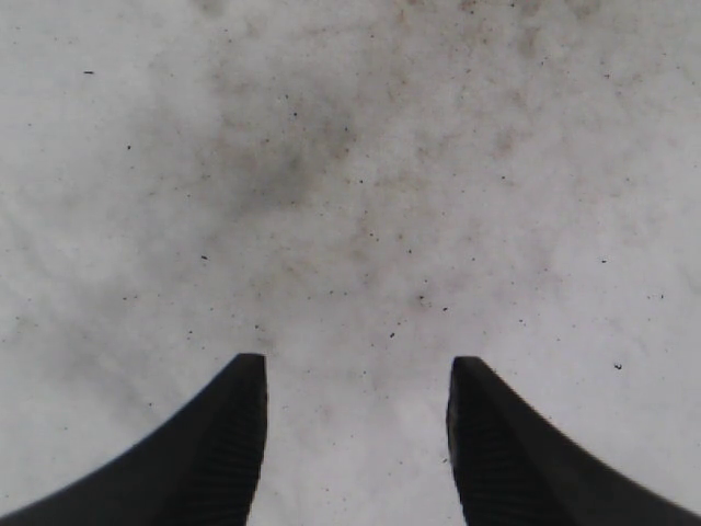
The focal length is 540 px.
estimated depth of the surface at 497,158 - 223 millimetres
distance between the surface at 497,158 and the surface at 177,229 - 129 millimetres
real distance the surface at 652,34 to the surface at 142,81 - 213 millimetres
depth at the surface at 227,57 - 203 millimetres
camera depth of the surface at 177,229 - 197 millimetres
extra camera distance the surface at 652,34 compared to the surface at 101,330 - 47 millimetres
